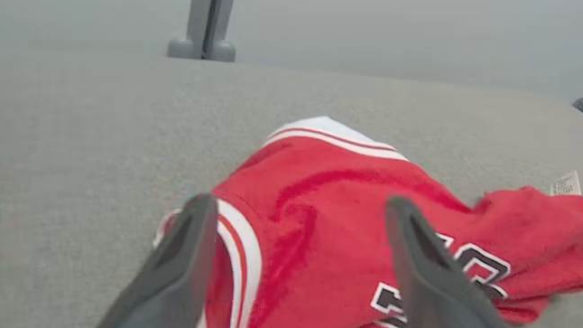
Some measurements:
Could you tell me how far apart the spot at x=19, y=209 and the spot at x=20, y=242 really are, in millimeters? 25 mm.
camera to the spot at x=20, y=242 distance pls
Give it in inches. 9.7 in.
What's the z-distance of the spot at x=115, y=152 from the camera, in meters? 0.319 m.
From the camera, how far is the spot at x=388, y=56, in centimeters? 86.9 cm.
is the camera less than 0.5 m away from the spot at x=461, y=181 Yes.
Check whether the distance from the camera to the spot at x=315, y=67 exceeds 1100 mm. No.
